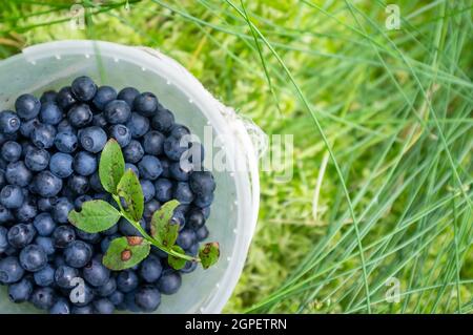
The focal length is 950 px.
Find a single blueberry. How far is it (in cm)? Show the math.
Pixel: (96, 272)
Opposite edges: (94, 257), (99, 286)
Span in pixels = √((99 - 94)² + (286 - 257)²) = 29 px
True span ≈ 1.0 cm
Distance from the camera = focal length × true span / span in pixels = 950 × 1.0 / 29 = 32.8 cm
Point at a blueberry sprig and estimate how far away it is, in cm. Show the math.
Pixel: (134, 214)
Opposite edges: (99, 174), (206, 268)
Span in pixels = √((206 - 99)² + (268 - 174)²) = 142 px
True span ≈ 4.6 cm
Distance from the camera = focal length × true span / span in pixels = 950 × 4.6 / 142 = 30.8 cm
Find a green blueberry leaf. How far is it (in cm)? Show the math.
Pixel: (111, 166)
Opposite edges: (109, 192), (112, 139)
Span in pixels = √((112 - 109)² + (192 - 139)²) = 53 px
True span ≈ 1.7 cm
Distance from the camera = focal length × true span / span in pixels = 950 × 1.7 / 53 = 30.5 cm
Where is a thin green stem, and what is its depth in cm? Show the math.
Pixel: (150, 237)
Opposite edges: (111, 195), (200, 260)
Span in pixels = √((200 - 111)² + (260 - 195)²) = 110 px
True span ≈ 3.6 cm
Distance from the camera = focal length × true span / span in pixels = 950 × 3.6 / 110 = 31.1 cm
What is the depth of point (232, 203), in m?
0.354
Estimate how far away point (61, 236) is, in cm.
32.9
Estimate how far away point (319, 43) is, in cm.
43.0
